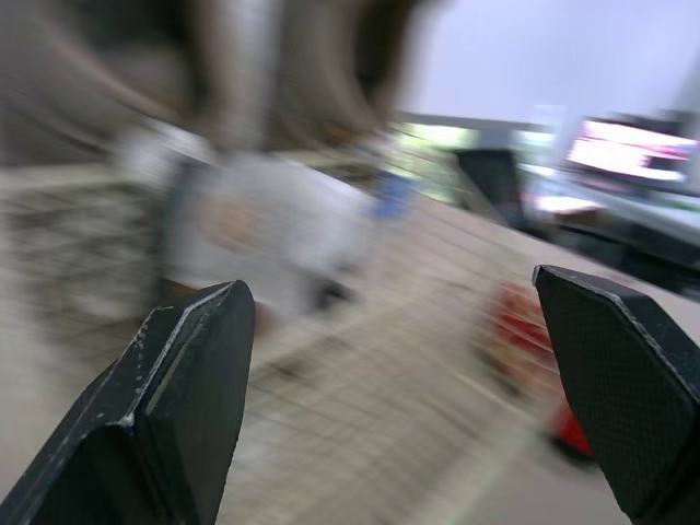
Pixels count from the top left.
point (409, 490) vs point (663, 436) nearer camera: Point (663, 436).
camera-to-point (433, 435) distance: 30.1 centimetres.
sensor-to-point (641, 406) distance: 6.5 centimetres.
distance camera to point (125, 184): 15.2 centimetres.
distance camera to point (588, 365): 7.9 centimetres.
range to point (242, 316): 9.0 centimetres.
